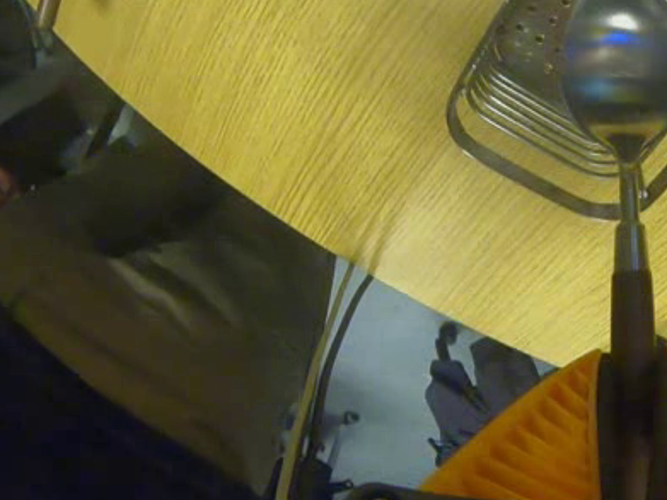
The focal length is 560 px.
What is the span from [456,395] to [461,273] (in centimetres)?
55.0

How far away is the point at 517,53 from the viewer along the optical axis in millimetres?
219

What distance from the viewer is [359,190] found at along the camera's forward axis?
31.5 cm

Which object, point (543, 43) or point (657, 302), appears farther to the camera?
point (657, 302)

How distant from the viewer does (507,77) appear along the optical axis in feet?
0.761

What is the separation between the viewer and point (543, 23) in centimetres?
20.7

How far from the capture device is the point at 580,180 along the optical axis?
0.872 ft

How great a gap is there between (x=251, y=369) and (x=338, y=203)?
217 millimetres

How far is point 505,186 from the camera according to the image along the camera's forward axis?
0.918 ft

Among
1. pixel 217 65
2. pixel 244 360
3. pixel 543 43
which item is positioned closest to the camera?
pixel 543 43

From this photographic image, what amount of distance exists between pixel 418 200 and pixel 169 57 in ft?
0.578

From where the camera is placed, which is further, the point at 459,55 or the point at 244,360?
the point at 244,360

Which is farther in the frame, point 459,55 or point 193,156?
point 193,156

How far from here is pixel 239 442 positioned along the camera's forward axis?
0.424 meters

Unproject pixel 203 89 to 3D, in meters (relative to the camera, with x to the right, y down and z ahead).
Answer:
(-0.082, -0.095, 0.312)

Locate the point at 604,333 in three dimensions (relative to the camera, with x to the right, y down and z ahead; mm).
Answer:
(169, 67, 331)

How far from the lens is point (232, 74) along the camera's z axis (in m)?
0.298

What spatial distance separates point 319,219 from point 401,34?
13.7cm

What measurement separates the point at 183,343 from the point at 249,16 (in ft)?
0.908

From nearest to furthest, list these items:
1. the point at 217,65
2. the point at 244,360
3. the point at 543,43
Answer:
the point at 543,43 → the point at 217,65 → the point at 244,360

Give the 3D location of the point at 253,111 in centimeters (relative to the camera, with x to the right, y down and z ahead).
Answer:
(-4.9, -8.2, 30.8)

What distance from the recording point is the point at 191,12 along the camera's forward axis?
0.284 m

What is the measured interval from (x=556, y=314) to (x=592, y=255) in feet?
0.196
